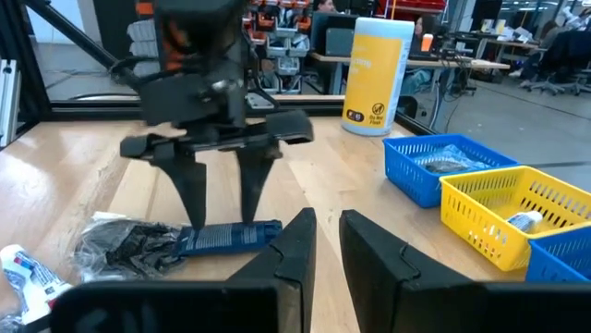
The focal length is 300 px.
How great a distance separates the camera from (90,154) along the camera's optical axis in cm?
44.5

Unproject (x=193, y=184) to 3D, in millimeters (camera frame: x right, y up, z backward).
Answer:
(-96, -14, -280)

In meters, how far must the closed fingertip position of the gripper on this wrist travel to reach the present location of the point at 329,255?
0.208

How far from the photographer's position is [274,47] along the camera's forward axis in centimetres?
195.2

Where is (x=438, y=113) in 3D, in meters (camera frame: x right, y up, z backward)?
(1.421, 0.564, -3.071)

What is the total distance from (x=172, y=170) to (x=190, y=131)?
39 mm

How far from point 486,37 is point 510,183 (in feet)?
15.170

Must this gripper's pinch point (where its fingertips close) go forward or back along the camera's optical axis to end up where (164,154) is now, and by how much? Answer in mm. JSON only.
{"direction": "forward", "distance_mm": 153}

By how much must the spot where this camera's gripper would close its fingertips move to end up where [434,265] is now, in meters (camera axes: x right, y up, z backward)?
(0.019, -0.002, 0.043)

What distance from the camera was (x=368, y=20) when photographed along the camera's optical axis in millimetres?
528

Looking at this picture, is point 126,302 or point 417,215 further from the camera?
point 417,215

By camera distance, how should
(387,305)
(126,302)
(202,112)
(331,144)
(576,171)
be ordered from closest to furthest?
(126,302), (387,305), (202,112), (331,144), (576,171)

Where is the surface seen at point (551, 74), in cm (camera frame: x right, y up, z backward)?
(354.6, 132.1, -421.5)

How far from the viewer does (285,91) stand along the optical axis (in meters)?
2.093

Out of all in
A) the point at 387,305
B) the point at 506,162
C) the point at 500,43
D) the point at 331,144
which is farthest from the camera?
the point at 500,43

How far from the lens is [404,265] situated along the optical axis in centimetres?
6.6

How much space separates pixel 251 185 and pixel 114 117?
437mm

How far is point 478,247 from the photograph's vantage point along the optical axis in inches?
12.58

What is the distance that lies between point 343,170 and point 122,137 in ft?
1.208

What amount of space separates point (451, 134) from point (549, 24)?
16.830 ft

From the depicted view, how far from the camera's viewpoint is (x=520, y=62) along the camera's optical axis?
4350 mm

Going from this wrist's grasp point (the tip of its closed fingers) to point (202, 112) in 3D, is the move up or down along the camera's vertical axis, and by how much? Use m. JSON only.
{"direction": "up", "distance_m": 0.060}

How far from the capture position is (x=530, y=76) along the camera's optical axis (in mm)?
4348

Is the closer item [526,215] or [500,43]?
[526,215]

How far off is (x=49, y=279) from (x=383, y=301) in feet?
0.862

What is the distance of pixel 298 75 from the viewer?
208.2 cm

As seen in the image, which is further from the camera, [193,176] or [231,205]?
[231,205]
